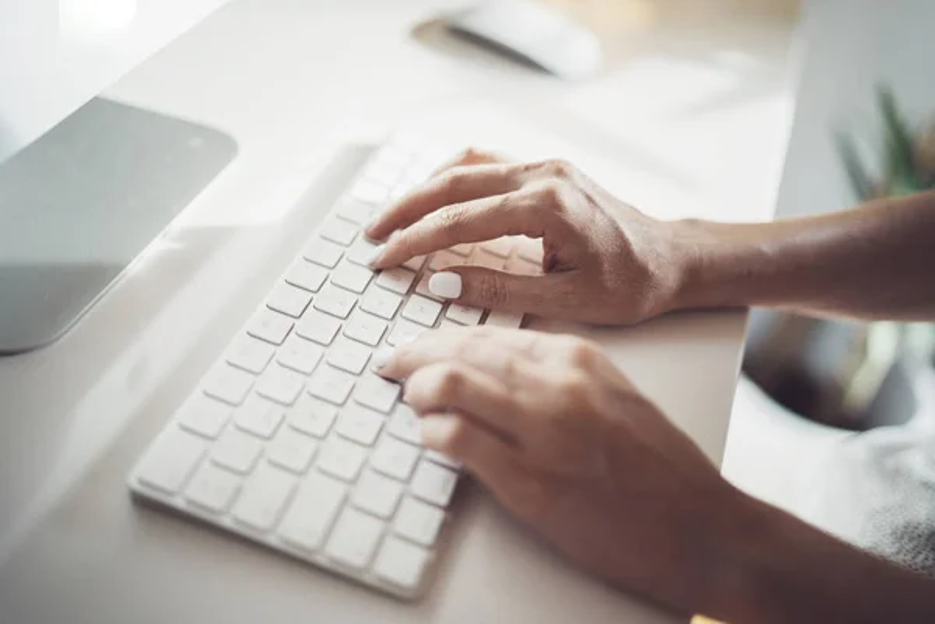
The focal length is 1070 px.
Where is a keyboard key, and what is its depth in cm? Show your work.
Position in the image: (312, 512)
Opposite edges: (293, 545), (332, 479)
Size in pixels = √((332 − 293)² + (545 − 479)²) = 77 px
Real size ≈ 3.0 cm
Depth = focal length × real size / size in pixels = 1070 × 3.0 / 77 = 41.7 cm
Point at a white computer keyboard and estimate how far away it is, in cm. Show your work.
Position in the image: (328, 403)
Opposite edges: (271, 546), (427, 153)
Size in pixels = √((427 − 271)² + (546 − 153)²) = 423 px
Real size ≈ 17.3 cm
Depth = focal length × real size / size in pixels = 1070 × 17.3 / 423 = 43.8 cm
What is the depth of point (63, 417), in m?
0.451
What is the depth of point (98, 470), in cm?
43.4
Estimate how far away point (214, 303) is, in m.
0.508
